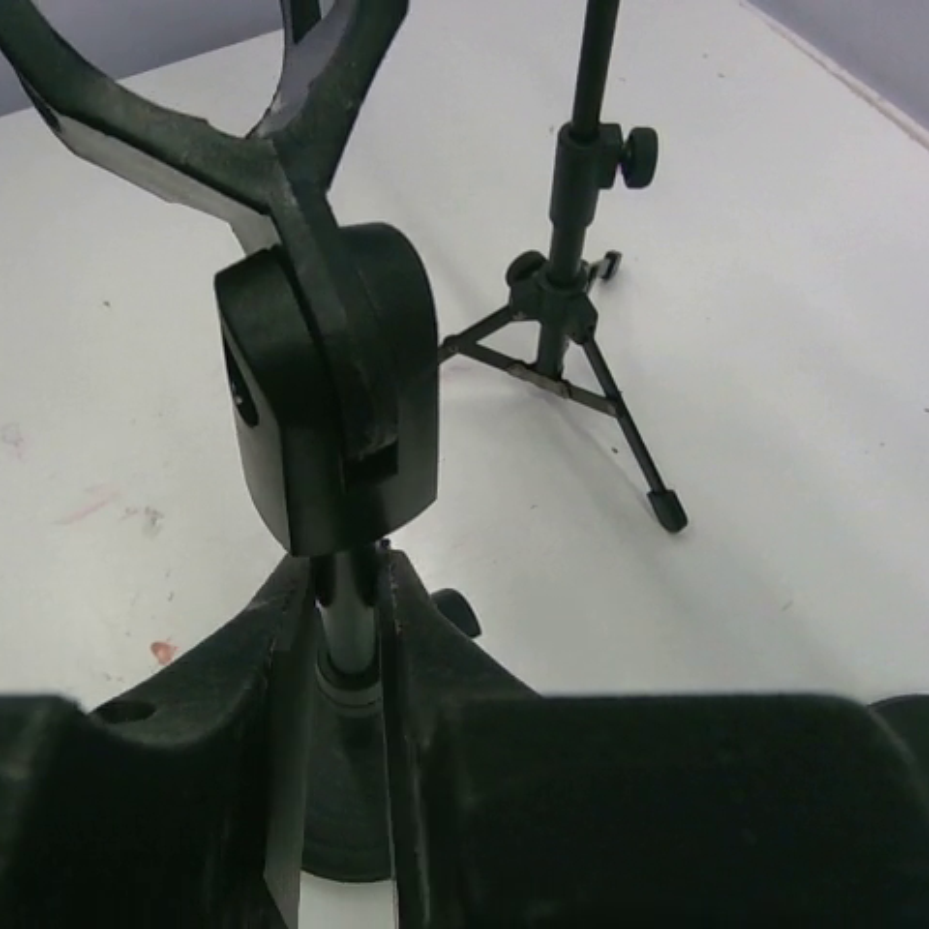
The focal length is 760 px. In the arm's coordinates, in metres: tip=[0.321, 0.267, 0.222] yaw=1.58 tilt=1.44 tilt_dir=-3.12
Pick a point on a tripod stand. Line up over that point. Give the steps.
Tripod stand: at (550, 289)
Spot straight below the gripper: (349, 569)
Error right in the picture ≈ 0.076 m
Error up in the picture ≈ 0.187 m
Picture right, in the arm's axes = (cos(yaw), sin(yaw)) = (cos(1.58), sin(1.58)) = (-0.009, 1.000)
Picture up, in the arm's axes = (-sin(yaw), cos(yaw)) = (-1.000, -0.009)
Move = error right × picture right + error up × picture up = 0.076 × (-0.009, 1.000) + 0.187 × (-1.000, -0.009) = (-0.188, 0.074) m
Goal = tip + move = (0.321, 0.267) + (-0.188, 0.074) = (0.133, 0.341) m
Distance to move = √((-0.188)² + 0.074²) = 0.202 m
Lined up to begin with (within 0.02 m)? 0.202 ≥ 0.02, so no
